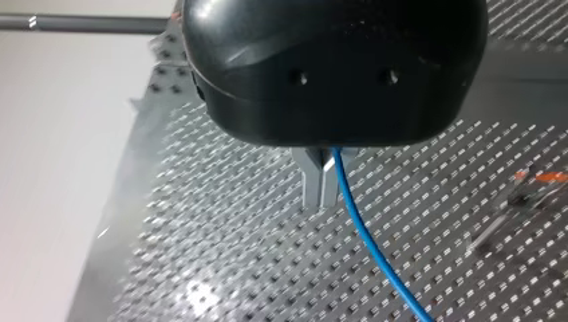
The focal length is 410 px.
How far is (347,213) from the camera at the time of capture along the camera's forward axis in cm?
44.3

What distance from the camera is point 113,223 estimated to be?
469 mm

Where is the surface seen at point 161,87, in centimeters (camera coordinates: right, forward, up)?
(-17.1, 55.3, 11.1)

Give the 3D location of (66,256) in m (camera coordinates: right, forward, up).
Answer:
(-0.248, 0.460, -0.097)

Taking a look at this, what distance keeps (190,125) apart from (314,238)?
217mm

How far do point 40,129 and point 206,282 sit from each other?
12.96 inches

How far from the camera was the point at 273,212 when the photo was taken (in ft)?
1.485

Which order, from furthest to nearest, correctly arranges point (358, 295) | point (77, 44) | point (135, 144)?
1. point (77, 44)
2. point (135, 144)
3. point (358, 295)

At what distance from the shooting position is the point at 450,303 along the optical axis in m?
0.392

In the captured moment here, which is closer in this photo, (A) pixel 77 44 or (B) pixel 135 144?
(B) pixel 135 144

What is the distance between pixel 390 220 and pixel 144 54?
1.446ft

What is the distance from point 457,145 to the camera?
18.37 inches

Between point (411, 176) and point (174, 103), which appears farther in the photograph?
point (174, 103)

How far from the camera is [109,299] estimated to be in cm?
42.9

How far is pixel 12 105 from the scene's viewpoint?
23.04 inches

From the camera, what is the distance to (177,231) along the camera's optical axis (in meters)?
0.455

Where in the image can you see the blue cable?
[374, 252]

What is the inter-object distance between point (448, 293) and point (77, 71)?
0.582 meters
